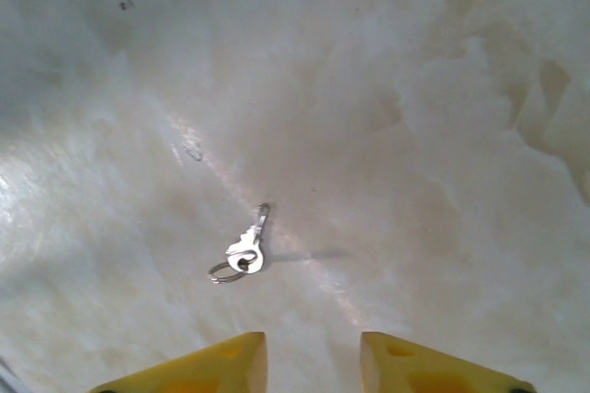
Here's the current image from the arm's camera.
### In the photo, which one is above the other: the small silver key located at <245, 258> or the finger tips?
In the photo, the small silver key located at <245, 258> is above the finger tips.

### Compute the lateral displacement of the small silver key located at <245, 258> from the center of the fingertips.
Just about 2.7 cm to the left.

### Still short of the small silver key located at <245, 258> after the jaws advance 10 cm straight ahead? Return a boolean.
False

